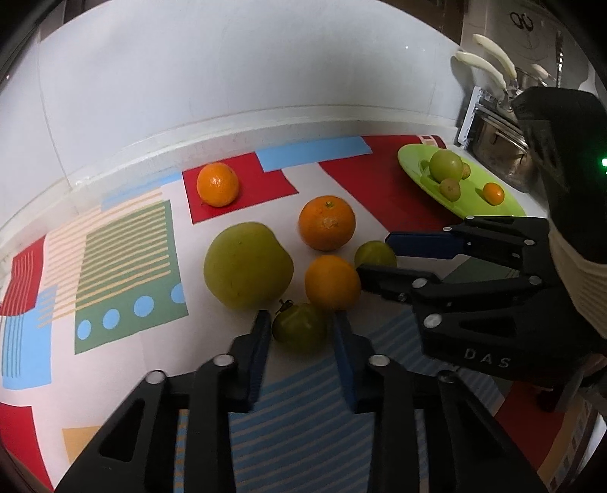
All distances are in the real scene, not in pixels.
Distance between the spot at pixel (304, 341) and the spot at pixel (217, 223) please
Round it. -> 13 centimeters.
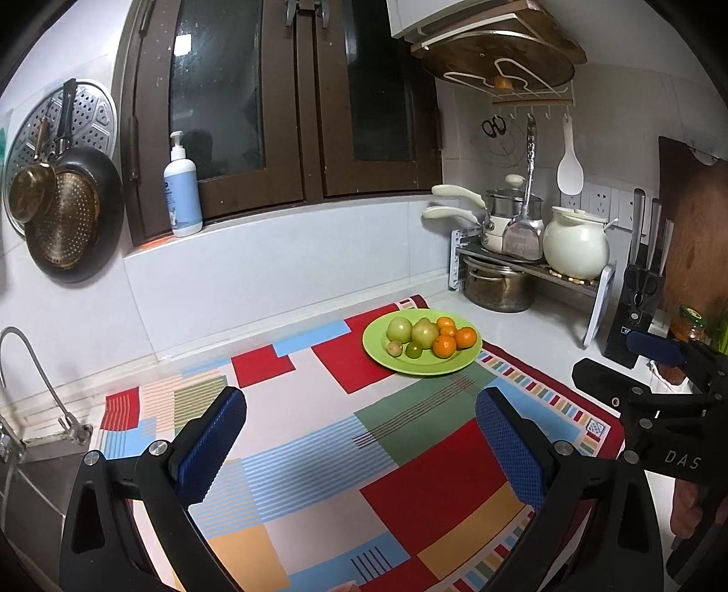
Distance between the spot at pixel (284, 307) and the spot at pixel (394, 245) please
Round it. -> 28 centimeters.
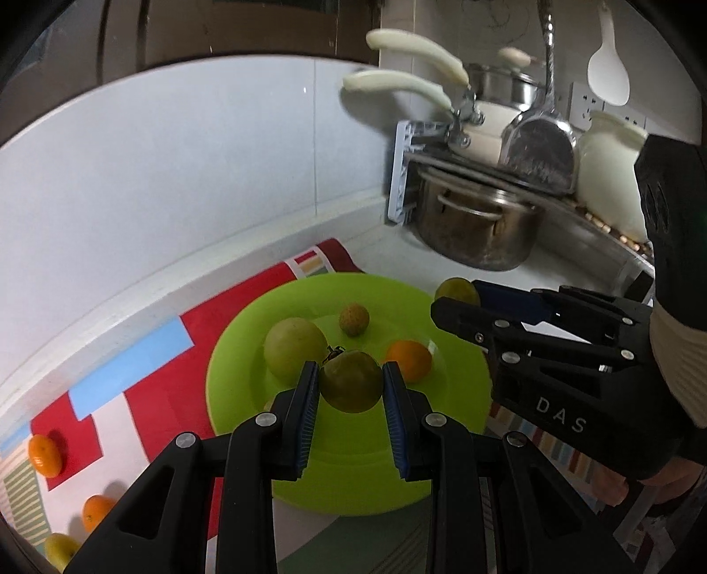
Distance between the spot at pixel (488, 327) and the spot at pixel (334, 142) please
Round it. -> 28 centimeters.
